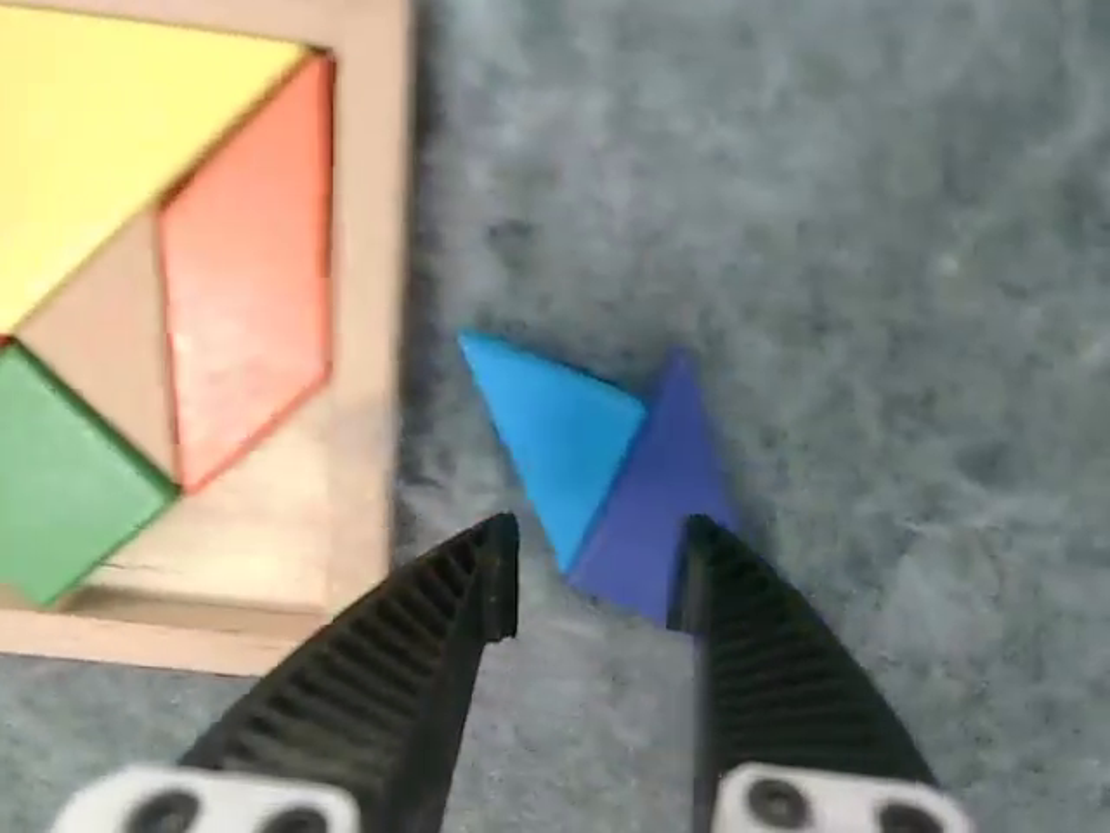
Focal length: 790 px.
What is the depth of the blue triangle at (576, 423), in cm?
13.5
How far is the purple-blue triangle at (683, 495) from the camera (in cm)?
14.8
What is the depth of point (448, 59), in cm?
12.1
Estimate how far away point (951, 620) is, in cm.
15.5
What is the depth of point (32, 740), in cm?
16.6
